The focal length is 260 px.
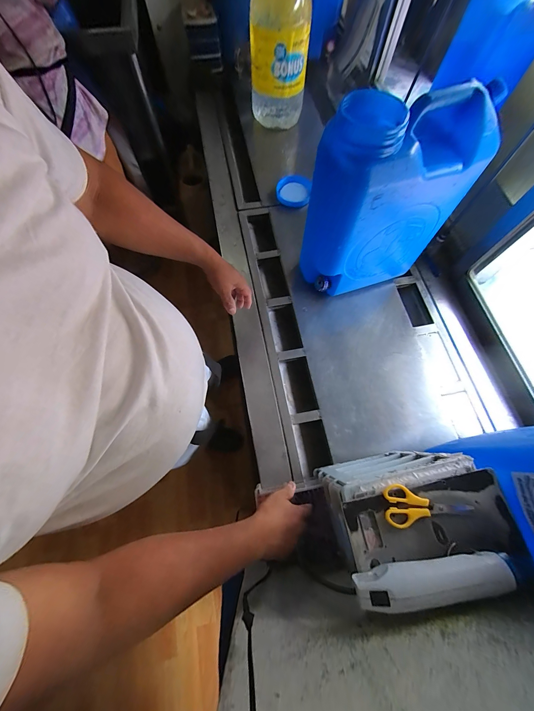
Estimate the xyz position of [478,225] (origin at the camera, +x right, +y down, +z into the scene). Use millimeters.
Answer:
(715, -440, 883)

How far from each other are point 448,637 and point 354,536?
12.6cm

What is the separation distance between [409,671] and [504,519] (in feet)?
0.850

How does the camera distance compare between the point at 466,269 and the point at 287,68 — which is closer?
the point at 466,269

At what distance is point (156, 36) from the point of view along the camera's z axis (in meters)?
1.258

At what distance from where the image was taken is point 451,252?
32.62 inches

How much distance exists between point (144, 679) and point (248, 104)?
246.2cm

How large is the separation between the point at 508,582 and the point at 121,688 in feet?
5.162

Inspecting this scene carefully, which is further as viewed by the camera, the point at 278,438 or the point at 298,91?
the point at 298,91

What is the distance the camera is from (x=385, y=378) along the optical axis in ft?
2.379

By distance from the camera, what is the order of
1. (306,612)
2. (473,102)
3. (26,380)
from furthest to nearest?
1. (473,102)
2. (306,612)
3. (26,380)

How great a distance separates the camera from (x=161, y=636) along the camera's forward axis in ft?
3.662

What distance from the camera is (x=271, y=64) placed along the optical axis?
0.931 metres

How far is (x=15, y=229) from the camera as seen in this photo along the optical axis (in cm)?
17.5

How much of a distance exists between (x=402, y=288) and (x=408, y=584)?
31.35 inches

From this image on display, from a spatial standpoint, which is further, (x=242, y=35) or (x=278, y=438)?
(x=242, y=35)

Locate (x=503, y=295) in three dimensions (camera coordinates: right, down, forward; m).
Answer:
(0.869, -0.219, 0.959)

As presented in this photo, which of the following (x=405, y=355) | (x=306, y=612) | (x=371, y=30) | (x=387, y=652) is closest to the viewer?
(x=387, y=652)

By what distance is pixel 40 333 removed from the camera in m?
0.193

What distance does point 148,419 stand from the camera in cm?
29.4

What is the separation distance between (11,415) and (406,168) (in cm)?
64.8

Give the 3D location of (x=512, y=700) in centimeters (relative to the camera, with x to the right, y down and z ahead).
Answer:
(20.2, 28.5, 21.5)

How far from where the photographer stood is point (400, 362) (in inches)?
29.41
